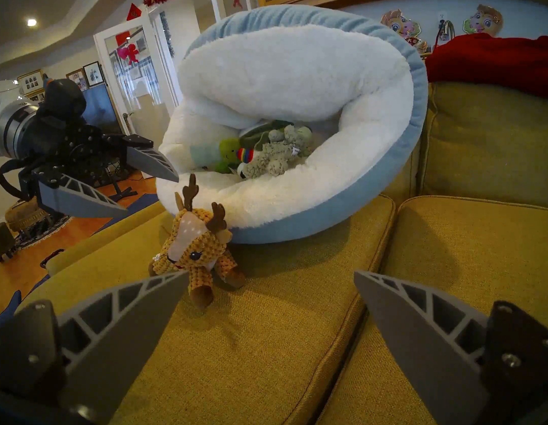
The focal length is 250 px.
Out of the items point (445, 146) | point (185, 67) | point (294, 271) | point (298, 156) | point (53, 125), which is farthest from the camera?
point (445, 146)

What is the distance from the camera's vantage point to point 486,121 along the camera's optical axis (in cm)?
40.9

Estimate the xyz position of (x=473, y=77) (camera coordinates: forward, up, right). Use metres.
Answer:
(0.408, 0.265, 0.396)

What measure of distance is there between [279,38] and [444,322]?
1.103ft

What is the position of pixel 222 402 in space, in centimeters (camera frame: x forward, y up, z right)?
(21.6, -18.3, -4.9)

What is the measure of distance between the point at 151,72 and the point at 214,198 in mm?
3430

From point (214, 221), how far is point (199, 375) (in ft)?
0.53

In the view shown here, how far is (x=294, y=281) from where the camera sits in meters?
0.34

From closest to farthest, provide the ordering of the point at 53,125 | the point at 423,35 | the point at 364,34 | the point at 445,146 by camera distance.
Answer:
the point at 53,125 → the point at 364,34 → the point at 445,146 → the point at 423,35

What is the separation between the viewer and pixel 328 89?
0.31 meters

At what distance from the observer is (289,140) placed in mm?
382

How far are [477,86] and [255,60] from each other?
0.44 metres

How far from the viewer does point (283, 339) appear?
272 millimetres

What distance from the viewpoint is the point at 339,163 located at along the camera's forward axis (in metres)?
0.29

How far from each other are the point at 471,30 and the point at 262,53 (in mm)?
1861

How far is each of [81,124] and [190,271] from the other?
0.684 feet

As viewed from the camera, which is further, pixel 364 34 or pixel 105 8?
pixel 105 8

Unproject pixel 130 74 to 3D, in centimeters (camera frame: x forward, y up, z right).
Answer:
(298.8, 185.5, -193.6)

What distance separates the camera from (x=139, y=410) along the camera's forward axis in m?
0.21

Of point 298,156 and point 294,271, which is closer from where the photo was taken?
point 294,271

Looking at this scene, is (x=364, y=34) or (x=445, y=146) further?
(x=445, y=146)

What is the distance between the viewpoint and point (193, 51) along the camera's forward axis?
0.38 metres

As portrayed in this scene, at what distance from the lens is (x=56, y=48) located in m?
3.06
